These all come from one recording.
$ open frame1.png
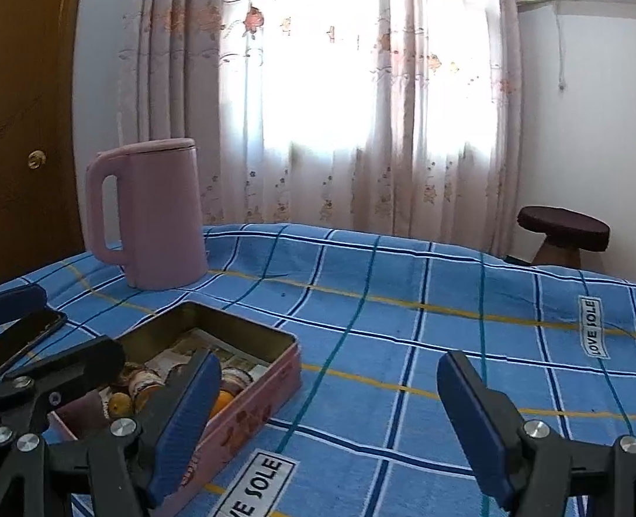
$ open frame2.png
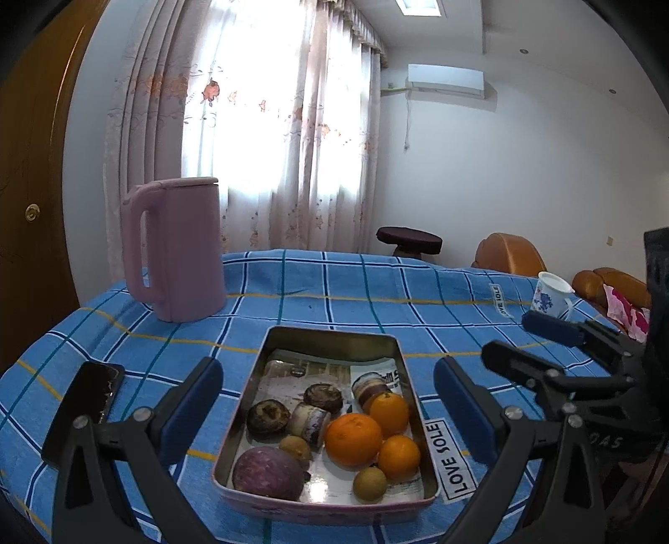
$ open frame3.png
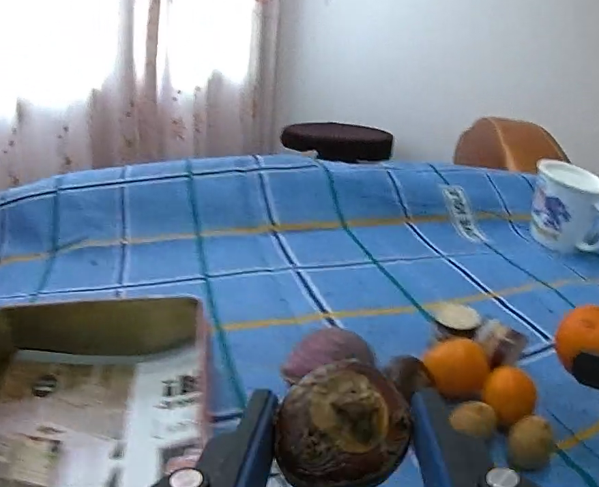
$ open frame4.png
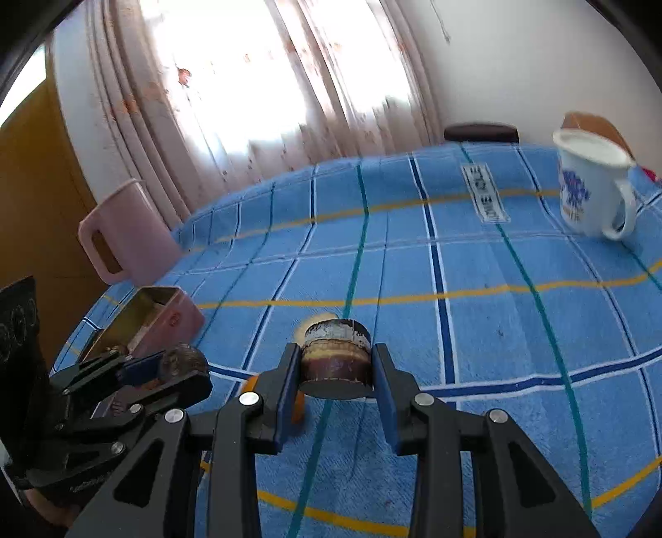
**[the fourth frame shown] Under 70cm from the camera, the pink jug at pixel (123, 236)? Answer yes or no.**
yes

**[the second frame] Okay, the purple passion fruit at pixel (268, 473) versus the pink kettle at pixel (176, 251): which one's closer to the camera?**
the purple passion fruit

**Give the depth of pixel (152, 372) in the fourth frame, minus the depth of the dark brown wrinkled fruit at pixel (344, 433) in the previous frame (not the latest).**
3.7cm

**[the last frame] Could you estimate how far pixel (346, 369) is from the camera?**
10.0cm

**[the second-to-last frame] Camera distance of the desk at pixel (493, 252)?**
42.5cm

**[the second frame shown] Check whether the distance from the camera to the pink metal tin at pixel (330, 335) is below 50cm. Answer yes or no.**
yes

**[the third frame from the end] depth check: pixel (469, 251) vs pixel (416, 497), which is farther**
pixel (469, 251)

